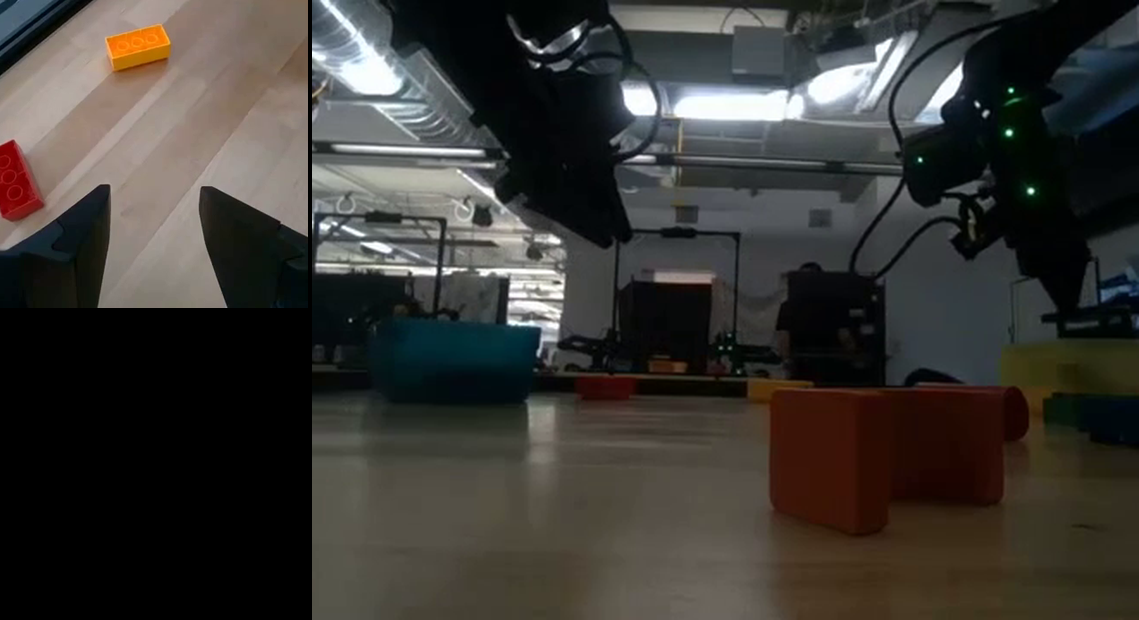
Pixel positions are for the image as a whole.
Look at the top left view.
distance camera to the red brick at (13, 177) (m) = 0.25
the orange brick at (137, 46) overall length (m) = 0.07
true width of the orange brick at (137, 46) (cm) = 4
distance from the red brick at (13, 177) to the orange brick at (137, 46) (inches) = 7
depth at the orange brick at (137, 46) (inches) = 12
